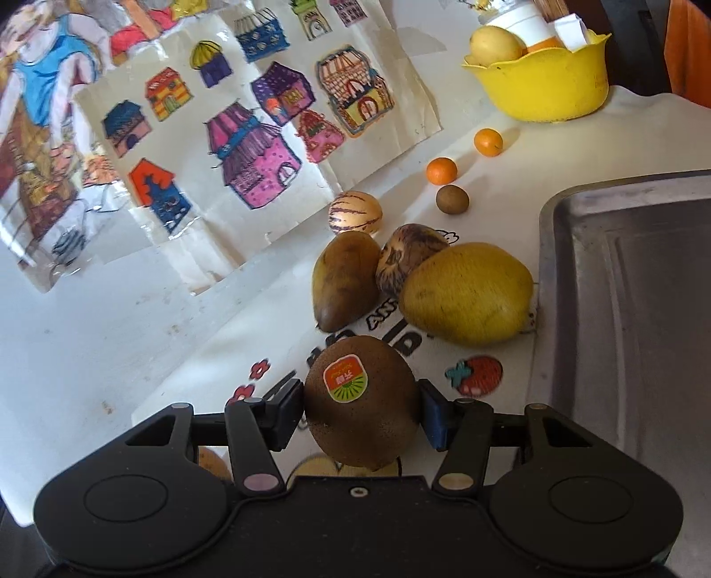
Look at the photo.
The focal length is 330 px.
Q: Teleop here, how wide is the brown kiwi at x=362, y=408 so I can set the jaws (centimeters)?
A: Approximately 4.4cm
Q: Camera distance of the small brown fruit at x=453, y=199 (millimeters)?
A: Approximately 270mm
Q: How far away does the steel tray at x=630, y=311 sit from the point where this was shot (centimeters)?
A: Approximately 13.3cm
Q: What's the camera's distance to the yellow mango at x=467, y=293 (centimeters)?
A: Approximately 15.0cm
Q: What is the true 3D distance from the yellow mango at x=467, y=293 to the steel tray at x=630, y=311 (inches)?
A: Approximately 3.8in
